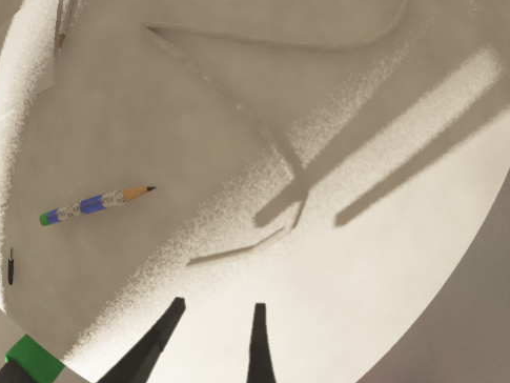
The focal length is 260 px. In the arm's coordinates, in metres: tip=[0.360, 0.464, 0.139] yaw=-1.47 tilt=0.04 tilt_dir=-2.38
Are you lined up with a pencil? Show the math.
Pencil: pixel (93, 204)
Where the gripper would land: (229, 270)
Offset right in the picture ≈ -0.100 m
Offset up in the picture ≈ 0.049 m
Picture right, in the arm's axes = (cos(yaw), sin(yaw)) = (cos(-1.47), sin(-1.47)) = (0.101, -0.995)
Picture up, in the arm's axes = (-sin(yaw), cos(yaw)) = (0.995, 0.101)
Move = offset right * picture right + offset up * picture up = -0.100 * (0.101, -0.995) + 0.049 * (0.995, 0.101) = (0.039, 0.104) m
Target = tip + move = (0.360, 0.464) + (0.039, 0.104) = (0.399, 0.568) m
Length of the move = sqrt(0.039^2 + 0.104^2) = 0.111 m
Lined up (within 0.02 m)? 0.111 >= 0.02, so no
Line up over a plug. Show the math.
Plug: pixel (11, 267)
Where the gripper would land: (229, 270)
Offset right in the picture ≈ -0.255 m
Offset up in the picture ≈ -0.023 m
Picture right, in the arm's axes = (cos(yaw), sin(yaw)) = (cos(-1.47), sin(-1.47)) = (0.101, -0.995)
Picture up, in the arm's axes = (-sin(yaw), cos(yaw)) = (0.995, 0.101)
Move = offset right * picture right + offset up * picture up = -0.255 * (0.101, -0.995) + (-0.023) * (0.995, 0.101) = (-0.049, 0.251) m
Target = tip + move = (0.360, 0.464) + (-0.049, 0.251) = (0.311, 0.715) m
Length of the move = sqrt((-0.049)^2 + 0.251^2) = 0.256 m
Lined up already (within 0.02 m)? 0.256 >= 0.02, so no
